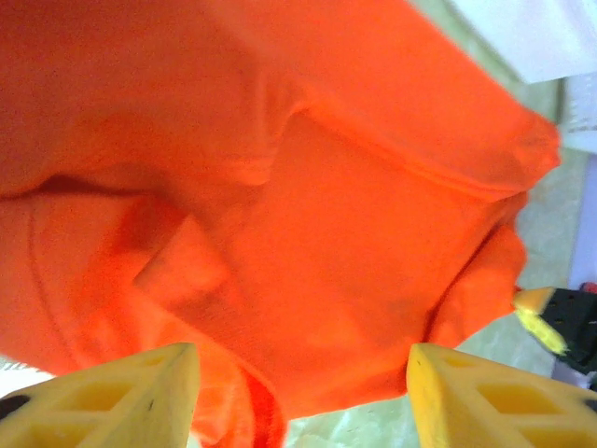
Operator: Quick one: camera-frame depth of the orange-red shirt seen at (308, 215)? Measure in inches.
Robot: approx. 9.6 inches
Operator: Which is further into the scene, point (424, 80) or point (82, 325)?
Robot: point (424, 80)
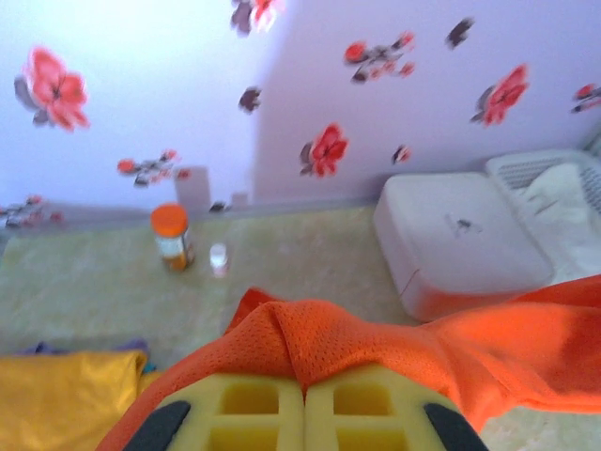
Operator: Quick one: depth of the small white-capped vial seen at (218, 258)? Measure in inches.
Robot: approx. 22.9 inches
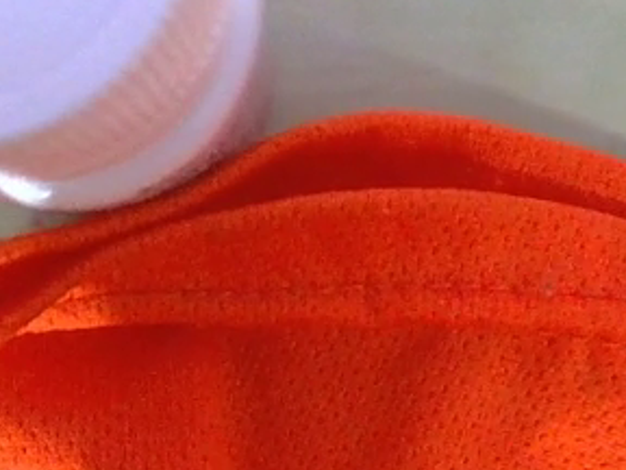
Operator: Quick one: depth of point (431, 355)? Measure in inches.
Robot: approx. 3.5 inches
